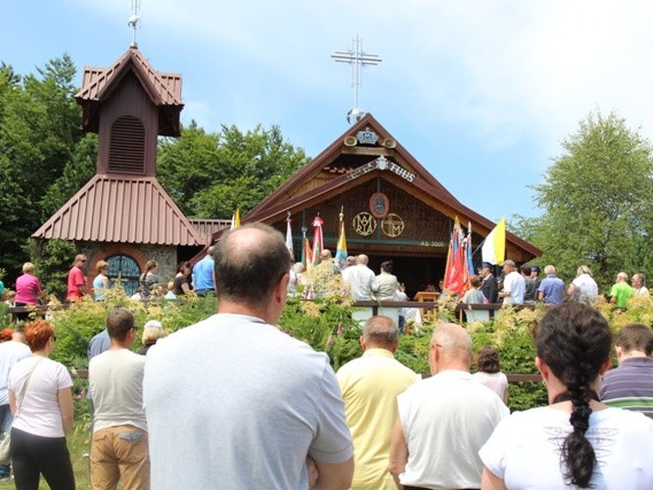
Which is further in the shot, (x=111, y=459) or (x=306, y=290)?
(x=306, y=290)

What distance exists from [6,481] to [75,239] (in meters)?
14.4

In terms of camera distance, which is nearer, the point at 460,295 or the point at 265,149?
the point at 460,295

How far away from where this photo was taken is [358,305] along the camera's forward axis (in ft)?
38.8

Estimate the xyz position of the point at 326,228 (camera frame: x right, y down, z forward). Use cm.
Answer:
(0, -42, 2209)

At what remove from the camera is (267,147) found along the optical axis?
54.9 meters

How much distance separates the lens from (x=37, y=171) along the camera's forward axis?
41.4 m

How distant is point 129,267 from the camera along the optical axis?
23.0 meters

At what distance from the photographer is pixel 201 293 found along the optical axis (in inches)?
524

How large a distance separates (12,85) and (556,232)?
31664 mm

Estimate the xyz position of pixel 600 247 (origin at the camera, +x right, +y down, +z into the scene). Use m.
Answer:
(15.11, 0.13, 46.41)

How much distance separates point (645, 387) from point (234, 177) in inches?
1940

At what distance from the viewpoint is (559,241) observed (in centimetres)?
4753

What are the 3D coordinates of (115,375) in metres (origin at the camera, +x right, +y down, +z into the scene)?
(-1.45, 0.90, 5.79)

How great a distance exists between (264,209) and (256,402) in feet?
65.4

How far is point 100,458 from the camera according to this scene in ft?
19.1

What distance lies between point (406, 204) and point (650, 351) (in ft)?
61.0

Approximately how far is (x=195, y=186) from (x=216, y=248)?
52039 millimetres

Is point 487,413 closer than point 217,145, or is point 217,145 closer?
point 487,413

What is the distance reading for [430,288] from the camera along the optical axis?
73.2 feet

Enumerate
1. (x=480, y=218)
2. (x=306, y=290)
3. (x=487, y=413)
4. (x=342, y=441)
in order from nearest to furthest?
(x=342, y=441), (x=487, y=413), (x=306, y=290), (x=480, y=218)

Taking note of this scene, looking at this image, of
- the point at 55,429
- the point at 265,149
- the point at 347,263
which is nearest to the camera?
the point at 55,429

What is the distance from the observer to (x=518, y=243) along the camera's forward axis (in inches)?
904
